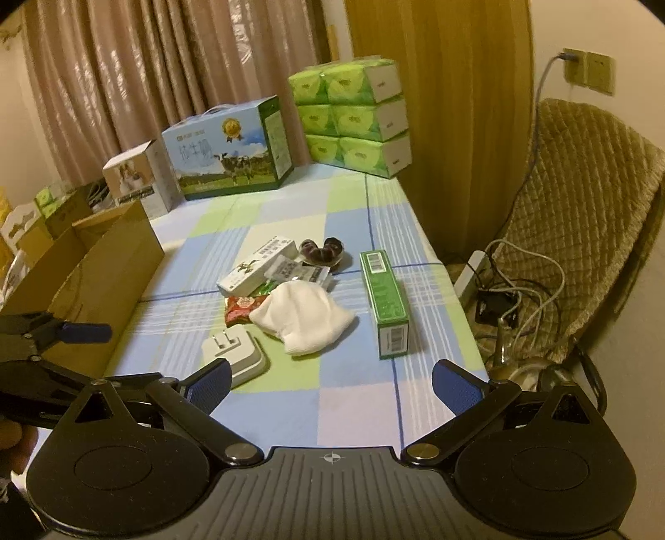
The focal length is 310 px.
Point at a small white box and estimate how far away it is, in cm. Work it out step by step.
Pixel: (248, 274)
Edges: (223, 295), (293, 241)
Size in pixels = √((293 − 223)² + (295 − 241)²) = 88 px
True size ≈ 13.0 cm
Distance from the camera = focal length × true size ÷ size in pixels = 310 × 13.0 ÷ 88 = 45.8 cm
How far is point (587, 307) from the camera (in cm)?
49.6
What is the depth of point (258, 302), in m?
0.390
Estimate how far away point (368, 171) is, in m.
0.655
